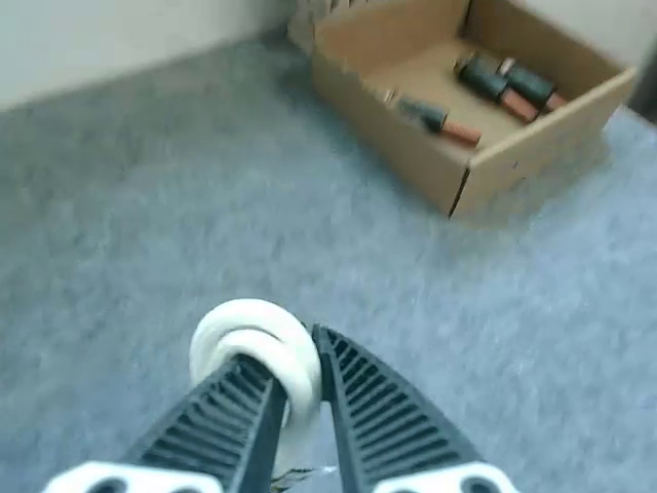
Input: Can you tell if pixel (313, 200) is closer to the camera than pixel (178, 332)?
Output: no
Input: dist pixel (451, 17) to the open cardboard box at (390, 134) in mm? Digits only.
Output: 175
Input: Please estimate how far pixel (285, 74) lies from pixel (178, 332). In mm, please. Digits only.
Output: 234
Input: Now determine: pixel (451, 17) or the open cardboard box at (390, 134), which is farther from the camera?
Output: pixel (451, 17)
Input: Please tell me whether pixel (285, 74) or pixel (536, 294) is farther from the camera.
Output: pixel (285, 74)
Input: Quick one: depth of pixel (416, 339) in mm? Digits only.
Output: 249
